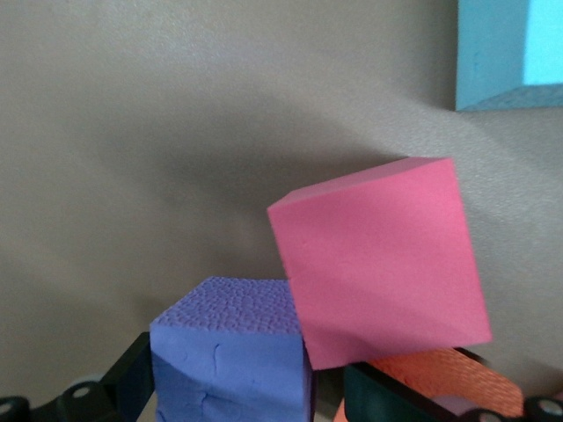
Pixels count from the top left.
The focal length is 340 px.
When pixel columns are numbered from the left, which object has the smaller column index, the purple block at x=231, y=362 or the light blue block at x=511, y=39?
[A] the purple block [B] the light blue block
A
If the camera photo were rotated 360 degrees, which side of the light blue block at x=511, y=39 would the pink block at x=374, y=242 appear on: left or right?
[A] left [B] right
A
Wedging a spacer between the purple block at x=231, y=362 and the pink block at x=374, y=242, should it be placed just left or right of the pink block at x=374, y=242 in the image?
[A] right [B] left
B
